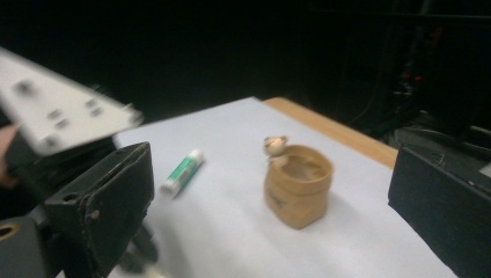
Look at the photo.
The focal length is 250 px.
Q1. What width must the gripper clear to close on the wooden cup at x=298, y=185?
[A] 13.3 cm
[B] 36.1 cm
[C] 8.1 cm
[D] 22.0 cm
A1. C

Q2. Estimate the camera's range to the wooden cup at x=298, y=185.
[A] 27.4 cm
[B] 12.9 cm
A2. A

